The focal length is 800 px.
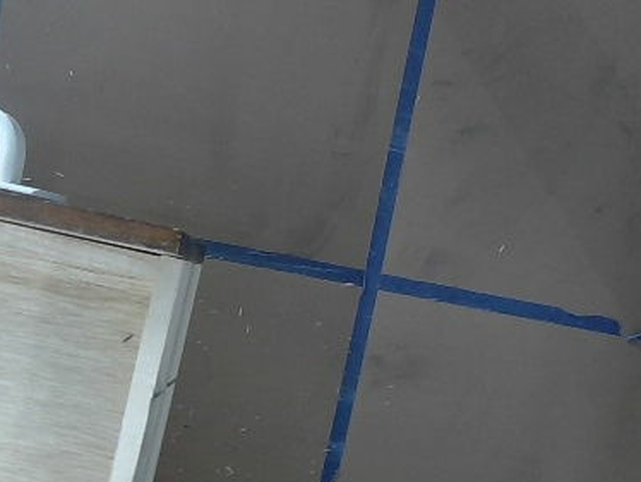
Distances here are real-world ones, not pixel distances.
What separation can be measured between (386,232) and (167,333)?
195 millimetres

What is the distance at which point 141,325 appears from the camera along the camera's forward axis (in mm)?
359

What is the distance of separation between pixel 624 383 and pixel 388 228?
0.568 feet

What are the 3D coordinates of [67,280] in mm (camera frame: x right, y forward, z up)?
(-113, 359, -18)

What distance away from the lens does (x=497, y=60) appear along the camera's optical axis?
473 millimetres

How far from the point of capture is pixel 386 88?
473mm

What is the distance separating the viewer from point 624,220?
477 millimetres

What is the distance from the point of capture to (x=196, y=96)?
47.3cm

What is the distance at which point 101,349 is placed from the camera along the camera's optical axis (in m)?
0.358

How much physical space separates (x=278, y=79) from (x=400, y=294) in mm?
145

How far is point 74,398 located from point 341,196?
0.647ft

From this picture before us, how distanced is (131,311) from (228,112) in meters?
0.159

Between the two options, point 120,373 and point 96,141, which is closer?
point 120,373

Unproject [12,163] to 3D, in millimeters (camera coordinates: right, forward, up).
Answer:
(-125, 329, 31)

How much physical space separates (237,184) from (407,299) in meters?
0.122

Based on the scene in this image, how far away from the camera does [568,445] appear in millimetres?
482

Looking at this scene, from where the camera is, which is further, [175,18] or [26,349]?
[175,18]

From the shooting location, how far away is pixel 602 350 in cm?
48.0

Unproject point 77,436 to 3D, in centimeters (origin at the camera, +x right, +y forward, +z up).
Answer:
(-10.9, 35.5, -8.8)

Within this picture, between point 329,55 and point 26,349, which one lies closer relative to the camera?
point 26,349

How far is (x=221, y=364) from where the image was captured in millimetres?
478
